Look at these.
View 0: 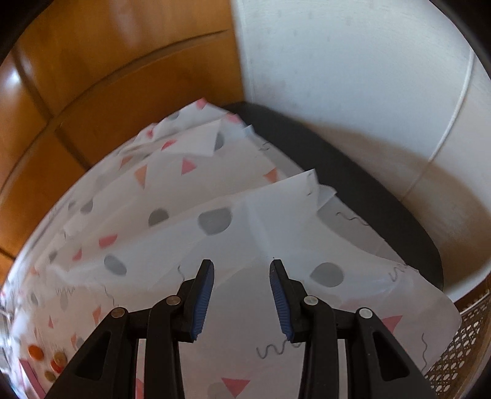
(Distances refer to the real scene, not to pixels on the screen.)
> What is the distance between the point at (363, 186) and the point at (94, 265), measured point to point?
Around 375 mm
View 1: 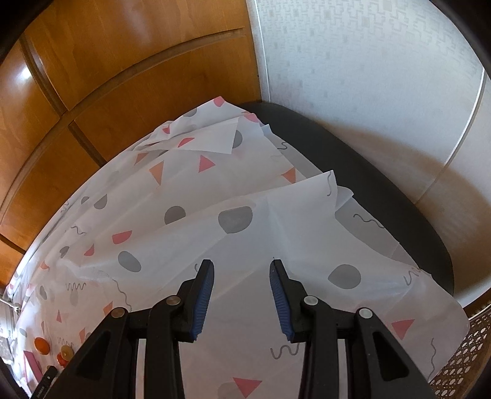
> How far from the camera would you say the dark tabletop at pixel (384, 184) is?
Around 215 mm
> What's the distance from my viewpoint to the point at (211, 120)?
Around 260 mm
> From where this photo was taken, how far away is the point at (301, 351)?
Around 137 mm
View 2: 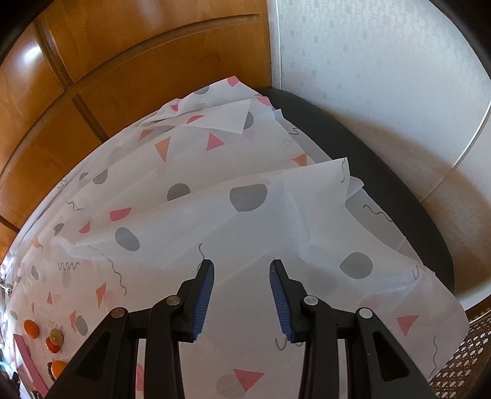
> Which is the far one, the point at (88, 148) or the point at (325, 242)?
The point at (88, 148)
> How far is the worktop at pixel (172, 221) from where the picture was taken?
Around 163 mm
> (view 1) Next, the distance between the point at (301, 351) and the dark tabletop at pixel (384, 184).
Around 242 mm
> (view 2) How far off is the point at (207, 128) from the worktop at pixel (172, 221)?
Around 144 mm
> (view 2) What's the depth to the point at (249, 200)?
Around 152 mm
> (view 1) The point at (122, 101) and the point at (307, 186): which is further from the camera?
The point at (122, 101)
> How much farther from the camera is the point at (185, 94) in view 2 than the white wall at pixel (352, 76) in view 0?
125 mm
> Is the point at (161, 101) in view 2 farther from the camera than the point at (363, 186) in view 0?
Yes
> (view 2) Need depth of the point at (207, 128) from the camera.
Around 236 mm
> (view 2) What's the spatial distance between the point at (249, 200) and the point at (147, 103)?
Around 294 mm
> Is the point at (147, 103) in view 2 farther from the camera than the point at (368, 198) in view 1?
Yes
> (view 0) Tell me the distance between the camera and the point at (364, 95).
Around 183 mm
